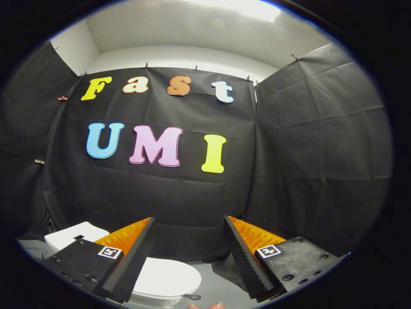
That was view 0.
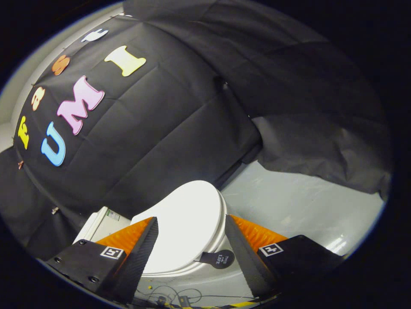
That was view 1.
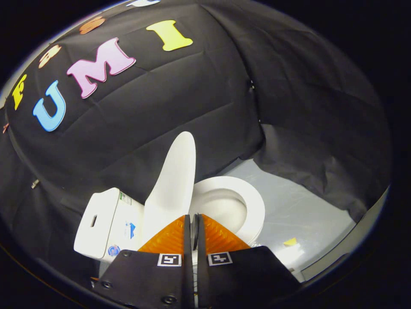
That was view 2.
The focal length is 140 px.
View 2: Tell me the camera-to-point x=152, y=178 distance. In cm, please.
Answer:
Point x=152, y=178 sits about 97.4 centimeters away.
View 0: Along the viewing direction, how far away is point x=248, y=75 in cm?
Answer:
Roughly 127.8 centimeters from the viewpoint.
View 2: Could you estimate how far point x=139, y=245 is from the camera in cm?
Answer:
36.2 centimeters or so.
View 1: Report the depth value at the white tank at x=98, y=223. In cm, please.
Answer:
The depth is 38.5 centimeters.
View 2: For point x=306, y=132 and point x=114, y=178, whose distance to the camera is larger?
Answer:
The more distant is point x=114, y=178.
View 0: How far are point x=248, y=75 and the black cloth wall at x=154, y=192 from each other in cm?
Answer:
Just about 166.8 centimeters.
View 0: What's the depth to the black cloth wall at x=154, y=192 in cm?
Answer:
Estimated at 91.5 centimeters.
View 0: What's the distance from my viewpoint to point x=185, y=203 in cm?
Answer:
94.2 centimeters, roughly.
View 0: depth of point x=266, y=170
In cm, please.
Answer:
I'd say 93.8 centimeters.
